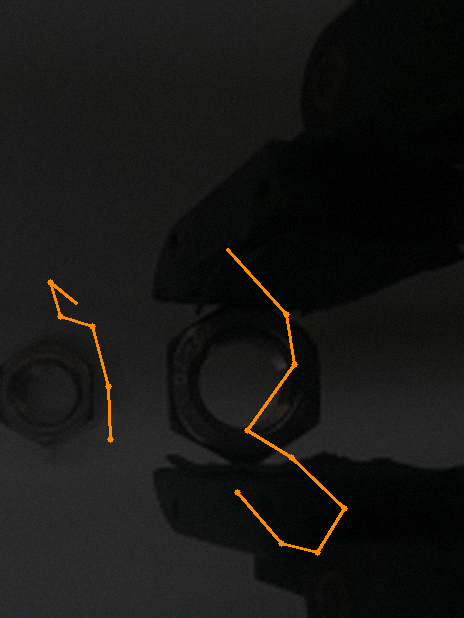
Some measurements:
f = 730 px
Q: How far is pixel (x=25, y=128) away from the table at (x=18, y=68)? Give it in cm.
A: About 1.4 centimetres
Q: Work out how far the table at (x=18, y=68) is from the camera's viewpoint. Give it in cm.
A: About 17.8 centimetres
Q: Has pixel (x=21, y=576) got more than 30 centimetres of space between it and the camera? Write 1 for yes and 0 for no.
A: 0
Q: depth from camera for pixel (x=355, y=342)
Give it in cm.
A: About 17.5 centimetres
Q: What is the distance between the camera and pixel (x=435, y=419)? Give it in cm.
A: About 17.4 centimetres
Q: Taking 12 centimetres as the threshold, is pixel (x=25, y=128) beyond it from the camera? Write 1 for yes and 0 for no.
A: 1
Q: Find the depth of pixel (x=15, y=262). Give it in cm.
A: About 16.8 centimetres
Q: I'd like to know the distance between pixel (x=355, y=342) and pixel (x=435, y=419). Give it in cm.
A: About 2.6 centimetres
